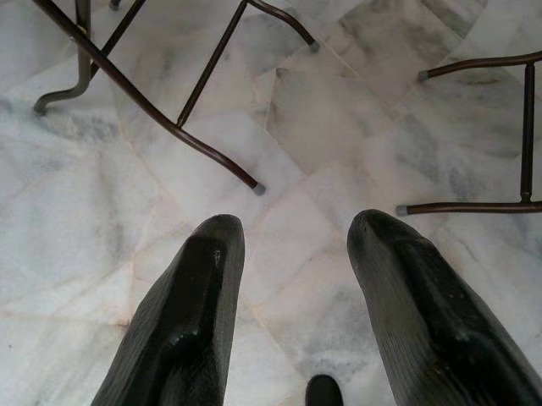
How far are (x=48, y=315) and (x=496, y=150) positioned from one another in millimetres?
1124

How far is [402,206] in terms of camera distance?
2.673ft

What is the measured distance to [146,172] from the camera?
0.852m

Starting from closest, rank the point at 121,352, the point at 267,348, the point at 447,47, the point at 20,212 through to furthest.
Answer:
the point at 121,352 < the point at 267,348 < the point at 20,212 < the point at 447,47

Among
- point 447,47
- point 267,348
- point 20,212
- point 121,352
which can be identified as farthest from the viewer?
point 447,47

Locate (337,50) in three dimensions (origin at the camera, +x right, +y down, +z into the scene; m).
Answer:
(0.184, -0.439, 0.987)

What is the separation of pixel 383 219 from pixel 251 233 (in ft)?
2.335

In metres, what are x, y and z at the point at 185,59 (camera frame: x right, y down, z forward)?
(-0.251, -0.408, 0.976)

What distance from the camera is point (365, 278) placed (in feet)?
0.303

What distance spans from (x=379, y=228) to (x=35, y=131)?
3.473ft

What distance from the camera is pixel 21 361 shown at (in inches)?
27.53

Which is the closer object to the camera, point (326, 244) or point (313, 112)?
point (326, 244)

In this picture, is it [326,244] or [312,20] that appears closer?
[326,244]

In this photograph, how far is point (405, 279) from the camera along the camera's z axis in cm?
6.6

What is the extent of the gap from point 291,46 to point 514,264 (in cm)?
80.5

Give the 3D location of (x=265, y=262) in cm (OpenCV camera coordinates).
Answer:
(-1.8, 13.3, 76.9)

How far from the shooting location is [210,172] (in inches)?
33.51

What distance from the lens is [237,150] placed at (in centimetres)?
87.3

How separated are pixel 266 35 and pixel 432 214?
0.682 m

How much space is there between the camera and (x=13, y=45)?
1.001m

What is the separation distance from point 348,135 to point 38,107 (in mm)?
798

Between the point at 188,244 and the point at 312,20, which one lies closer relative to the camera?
the point at 188,244

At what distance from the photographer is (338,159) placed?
86.8 centimetres
